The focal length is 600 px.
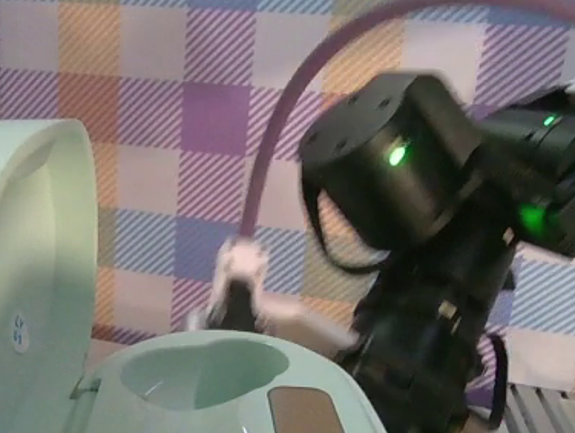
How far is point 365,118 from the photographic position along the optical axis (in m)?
0.272

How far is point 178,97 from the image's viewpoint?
77.8 cm

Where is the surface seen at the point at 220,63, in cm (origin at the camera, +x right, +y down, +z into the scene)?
(-8.6, -19.1, 76.3)

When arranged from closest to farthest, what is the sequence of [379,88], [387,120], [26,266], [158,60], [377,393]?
[26,266]
[377,393]
[387,120]
[379,88]
[158,60]

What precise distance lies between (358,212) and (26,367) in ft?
0.699

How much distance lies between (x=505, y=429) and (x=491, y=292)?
0.451 m

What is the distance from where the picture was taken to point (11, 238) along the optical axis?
0.070 metres

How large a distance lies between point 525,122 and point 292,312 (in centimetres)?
15.8

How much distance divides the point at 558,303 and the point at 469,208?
1.729ft

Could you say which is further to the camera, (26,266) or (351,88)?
(351,88)

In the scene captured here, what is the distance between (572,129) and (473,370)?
0.122 meters

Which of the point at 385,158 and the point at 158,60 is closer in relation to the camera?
the point at 385,158

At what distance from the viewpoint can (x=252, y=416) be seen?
0.071 metres

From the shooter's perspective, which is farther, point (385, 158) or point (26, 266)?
point (385, 158)

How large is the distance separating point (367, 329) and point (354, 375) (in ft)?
0.189

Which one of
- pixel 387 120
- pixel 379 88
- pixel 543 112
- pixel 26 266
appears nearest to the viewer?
pixel 26 266

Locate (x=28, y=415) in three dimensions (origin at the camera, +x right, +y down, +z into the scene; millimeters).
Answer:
(-32, 25, 70)

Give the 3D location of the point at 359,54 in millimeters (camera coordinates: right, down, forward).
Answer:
(84, -192, 742)

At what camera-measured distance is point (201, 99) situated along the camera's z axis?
775mm

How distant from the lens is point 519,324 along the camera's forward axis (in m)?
0.774

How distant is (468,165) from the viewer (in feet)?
0.945

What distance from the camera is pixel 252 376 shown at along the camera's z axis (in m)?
0.089

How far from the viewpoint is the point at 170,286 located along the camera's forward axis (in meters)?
0.830
